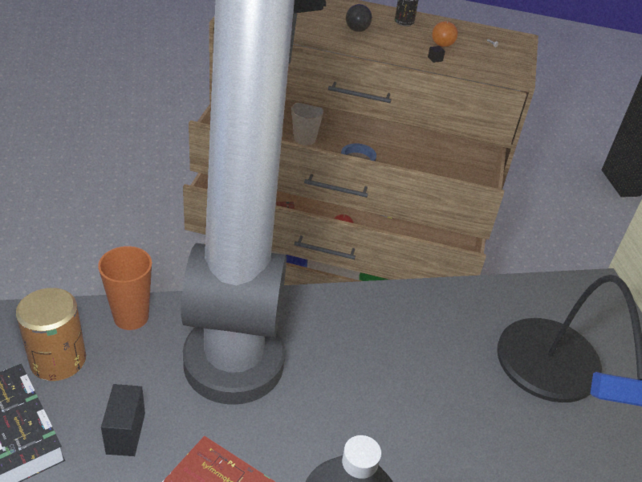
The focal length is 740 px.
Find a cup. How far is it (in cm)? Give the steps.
Location: (127, 292)
Opposite edges: (124, 247), (124, 328)
Apparent size = 328 - 247 = 81 px
True size ≈ 11.9 cm
Depth = focal length * true size / apparent size = 740 * 11.9 / 81 = 108.7 cm
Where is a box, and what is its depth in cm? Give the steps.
Location: (123, 420)
Opposite edges: (114, 455), (131, 385)
Apparent size = sqrt((131 - 114)^2 + (455 - 385)^2) = 72 px
True size ≈ 8.7 cm
Depth = focal length * true size / apparent size = 740 * 8.7 / 72 = 89.4 cm
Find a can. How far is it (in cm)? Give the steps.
Location: (51, 333)
Opposite edges: (41, 289), (63, 378)
Apparent size = sqrt((63 - 41)^2 + (378 - 289)^2) = 92 px
True size ≈ 12.5 cm
Depth = focal length * true size / apparent size = 740 * 12.5 / 92 = 100.5 cm
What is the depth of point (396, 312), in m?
1.148
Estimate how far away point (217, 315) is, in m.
0.901
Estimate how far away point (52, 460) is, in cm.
89.9
